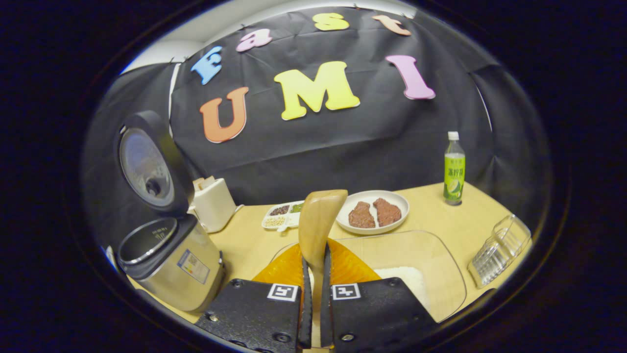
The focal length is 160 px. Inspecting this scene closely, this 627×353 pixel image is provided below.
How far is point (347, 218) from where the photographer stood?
1.296ft

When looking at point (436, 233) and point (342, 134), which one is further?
point (342, 134)

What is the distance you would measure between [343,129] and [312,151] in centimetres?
17.2

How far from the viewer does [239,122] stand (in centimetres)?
66.0

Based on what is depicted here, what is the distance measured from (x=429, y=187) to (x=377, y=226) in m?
0.313

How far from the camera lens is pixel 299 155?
67.8 centimetres

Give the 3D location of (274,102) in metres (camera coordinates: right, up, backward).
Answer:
(-0.183, 0.406, -0.633)

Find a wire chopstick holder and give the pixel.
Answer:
(500,250)

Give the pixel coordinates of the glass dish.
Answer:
(441, 254)

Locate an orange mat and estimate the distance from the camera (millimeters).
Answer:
[284,269], 88 millimeters

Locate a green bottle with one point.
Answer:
(454, 168)

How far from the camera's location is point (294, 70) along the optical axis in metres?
0.581

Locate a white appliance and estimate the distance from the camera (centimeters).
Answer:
(213, 203), 44.6 centimeters

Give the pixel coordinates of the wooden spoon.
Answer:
(318, 215)

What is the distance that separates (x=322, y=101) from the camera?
61.3 centimetres

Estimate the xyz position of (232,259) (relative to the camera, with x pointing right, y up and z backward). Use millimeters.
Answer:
(-196, -219, -299)

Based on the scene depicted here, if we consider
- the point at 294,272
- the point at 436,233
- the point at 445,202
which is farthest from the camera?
the point at 445,202

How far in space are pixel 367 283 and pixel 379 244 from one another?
10.43 inches

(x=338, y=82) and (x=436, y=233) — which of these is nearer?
(x=436, y=233)

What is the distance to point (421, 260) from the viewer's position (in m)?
0.203

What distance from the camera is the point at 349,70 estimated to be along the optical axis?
1.808 feet

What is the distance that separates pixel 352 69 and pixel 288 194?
748 mm

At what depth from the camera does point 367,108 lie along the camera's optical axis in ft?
1.949
